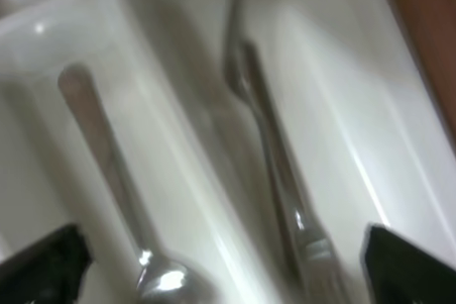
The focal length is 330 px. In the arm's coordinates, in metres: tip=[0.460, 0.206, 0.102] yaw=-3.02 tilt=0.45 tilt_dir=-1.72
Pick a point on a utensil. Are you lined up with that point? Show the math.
Utensil: at (309, 249)
Spot straight below the gripper: (199, 178)
Offset right in the picture ~ 0.072 m
Offset up in the picture ~ -0.048 m
Picture right, in the arm's axes = (cos(yaw), sin(yaw)) = (cos(-3.02), sin(-3.02)) = (-0.993, -0.121)
Picture up, in the arm's axes = (-sin(yaw), cos(yaw)) = (0.121, -0.993)
Move = offset right * picture right + offset up * picture up = 0.072 * (-0.993, -0.121) + (-0.048) * (0.121, -0.993) = (-0.077, 0.039) m
New position = tip + move = (0.460, 0.206) + (-0.077, 0.039) = (0.383, 0.245) m
Distance to move = sqrt((-0.077)**2 + 0.039**2) = 0.086 m
Lined up (within 0.02 m)? 0.086 >= 0.02, so no
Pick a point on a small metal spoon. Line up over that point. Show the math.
Small metal spoon: at (169, 284)
Spot straight below the gripper: (199, 178)
Offset right in the picture ~ -0.018 m
Offset up in the picture ~ -0.067 m
Picture right, in the arm's axes = (cos(yaw), sin(yaw)) = (cos(-3.02), sin(-3.02)) = (-0.993, -0.121)
Picture up, in the arm's axes = (-sin(yaw), cos(yaw)) = (0.121, -0.993)
Move = offset right * picture right + offset up * picture up = -0.018 * (-0.993, -0.121) + (-0.067) * (0.121, -0.993) = (0.010, 0.069) m
New position = tip + move = (0.460, 0.206) + (0.010, 0.069) = (0.470, 0.275) m
Distance to move = sqrt(0.010**2 + 0.069**2) = 0.070 m
Lined up to begin with (within 0.02 m)? 0.070 >= 0.02, so no
